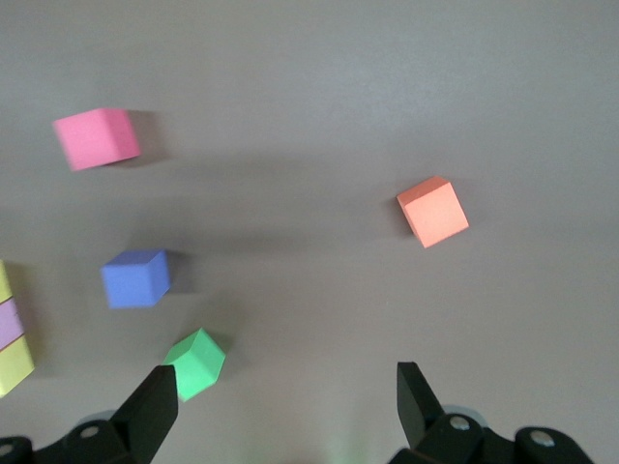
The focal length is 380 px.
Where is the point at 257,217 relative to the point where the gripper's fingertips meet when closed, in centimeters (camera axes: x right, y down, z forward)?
(-6.4, -8.1, 35.5)

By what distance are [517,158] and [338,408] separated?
46.6 cm

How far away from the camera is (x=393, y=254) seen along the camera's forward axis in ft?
1.75

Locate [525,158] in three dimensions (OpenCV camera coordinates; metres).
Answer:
(0.283, -0.100, 0.491)

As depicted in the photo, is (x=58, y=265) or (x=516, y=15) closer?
(x=516, y=15)

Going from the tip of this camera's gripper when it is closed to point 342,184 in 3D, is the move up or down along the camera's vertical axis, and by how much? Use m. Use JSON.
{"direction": "up", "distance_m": 0.126}

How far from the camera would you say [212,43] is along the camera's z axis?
0.46m

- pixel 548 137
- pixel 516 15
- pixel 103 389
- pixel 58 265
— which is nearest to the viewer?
pixel 516 15

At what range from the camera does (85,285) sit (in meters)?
0.55

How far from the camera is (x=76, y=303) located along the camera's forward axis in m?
0.56

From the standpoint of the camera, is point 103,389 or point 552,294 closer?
point 552,294

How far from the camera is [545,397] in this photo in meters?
0.60

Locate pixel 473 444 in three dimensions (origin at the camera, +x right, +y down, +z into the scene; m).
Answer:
(0.042, 0.054, 0.096)

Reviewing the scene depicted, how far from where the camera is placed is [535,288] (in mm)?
546

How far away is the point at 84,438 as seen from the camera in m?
0.10

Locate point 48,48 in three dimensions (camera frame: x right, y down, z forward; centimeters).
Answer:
(-32.5, -22.8, 45.8)

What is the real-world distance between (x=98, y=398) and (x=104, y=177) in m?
0.37

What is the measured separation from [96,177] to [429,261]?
0.48m

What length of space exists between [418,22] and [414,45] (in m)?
0.03

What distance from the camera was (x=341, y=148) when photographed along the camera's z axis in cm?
49.1

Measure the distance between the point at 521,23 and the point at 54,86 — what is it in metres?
0.58

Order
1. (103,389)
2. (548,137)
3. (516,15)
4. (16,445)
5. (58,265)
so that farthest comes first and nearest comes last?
(103,389) > (58,265) > (548,137) > (516,15) > (16,445)

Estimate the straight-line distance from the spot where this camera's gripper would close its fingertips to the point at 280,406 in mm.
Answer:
503

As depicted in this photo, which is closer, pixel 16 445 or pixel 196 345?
pixel 16 445

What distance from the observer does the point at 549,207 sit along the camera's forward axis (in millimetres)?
510

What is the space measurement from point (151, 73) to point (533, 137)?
19.51 inches

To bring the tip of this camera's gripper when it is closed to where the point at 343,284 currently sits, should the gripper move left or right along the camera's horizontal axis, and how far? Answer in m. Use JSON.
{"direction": "right", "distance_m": 0.058}
